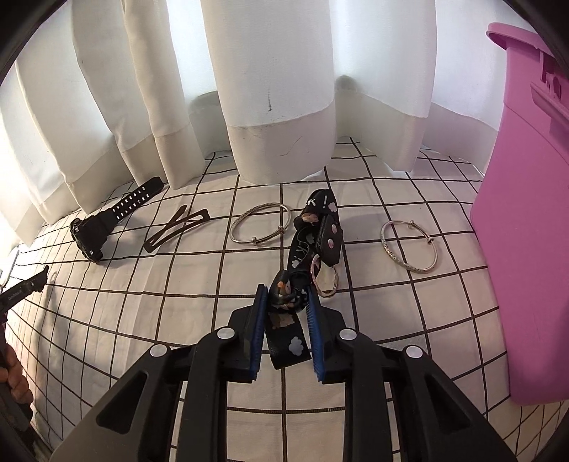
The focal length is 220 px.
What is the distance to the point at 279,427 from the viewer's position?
0.302 feet

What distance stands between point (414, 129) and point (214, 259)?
0.695 ft

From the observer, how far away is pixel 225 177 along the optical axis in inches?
9.04

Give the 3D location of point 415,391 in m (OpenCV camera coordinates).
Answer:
(0.039, 0.045, 0.046)

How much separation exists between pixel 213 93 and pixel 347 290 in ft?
0.83

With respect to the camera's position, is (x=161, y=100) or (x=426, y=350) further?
(x=161, y=100)

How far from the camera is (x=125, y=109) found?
0.15 meters

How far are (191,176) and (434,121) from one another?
305mm

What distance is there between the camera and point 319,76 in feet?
0.46

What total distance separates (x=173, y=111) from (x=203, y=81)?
0.237ft

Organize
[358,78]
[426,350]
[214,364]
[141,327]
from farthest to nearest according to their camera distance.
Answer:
[358,78] > [141,327] > [426,350] > [214,364]

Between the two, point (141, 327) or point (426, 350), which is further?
point (141, 327)

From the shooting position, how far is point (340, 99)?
214mm

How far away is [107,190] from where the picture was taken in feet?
0.85

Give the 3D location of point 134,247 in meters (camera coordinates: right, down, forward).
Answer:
(-0.154, 0.004, 0.185)

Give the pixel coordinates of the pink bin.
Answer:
(526,213)

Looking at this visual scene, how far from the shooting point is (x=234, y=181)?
0.731 ft

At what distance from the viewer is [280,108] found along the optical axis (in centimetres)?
14.6
